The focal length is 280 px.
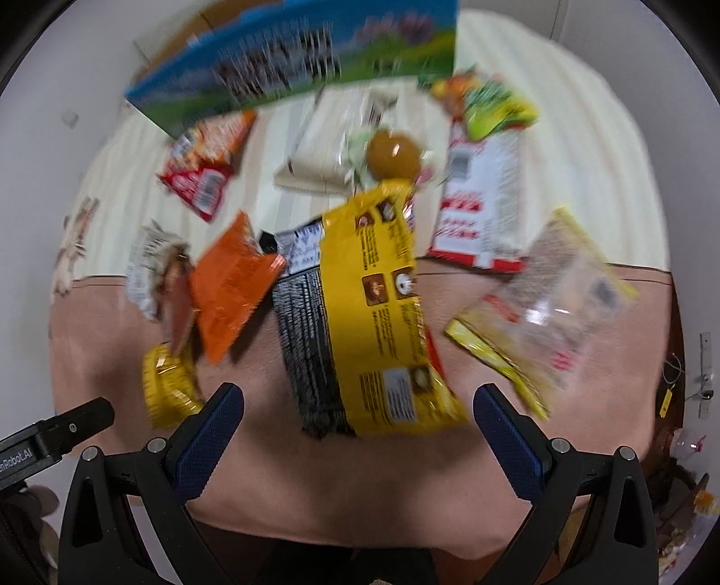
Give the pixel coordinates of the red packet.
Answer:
[203, 162]

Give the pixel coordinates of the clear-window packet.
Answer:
(554,302)

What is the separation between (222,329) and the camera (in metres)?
0.195

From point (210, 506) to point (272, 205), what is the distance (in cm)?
33.5

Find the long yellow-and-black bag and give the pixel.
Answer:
(365, 324)

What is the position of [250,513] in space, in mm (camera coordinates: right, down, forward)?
(-111, 214, 205)

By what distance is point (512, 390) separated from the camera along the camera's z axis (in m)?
0.175

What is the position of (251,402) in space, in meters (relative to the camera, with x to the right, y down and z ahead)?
(-0.095, 0.088, 0.220)

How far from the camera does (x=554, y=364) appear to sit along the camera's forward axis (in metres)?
0.157

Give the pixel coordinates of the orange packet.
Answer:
(230,284)

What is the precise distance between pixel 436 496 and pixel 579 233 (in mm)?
240

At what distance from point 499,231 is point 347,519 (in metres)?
0.272

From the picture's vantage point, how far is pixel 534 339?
0.539ft

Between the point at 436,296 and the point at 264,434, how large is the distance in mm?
186

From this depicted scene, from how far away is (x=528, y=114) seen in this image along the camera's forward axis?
0.170 m

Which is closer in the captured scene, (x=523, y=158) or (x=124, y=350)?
(x=523, y=158)

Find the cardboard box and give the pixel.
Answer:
[293,59]

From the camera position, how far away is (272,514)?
7.88 inches

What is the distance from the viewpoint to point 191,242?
0.832 feet

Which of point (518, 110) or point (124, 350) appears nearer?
point (518, 110)

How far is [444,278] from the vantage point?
21.0cm
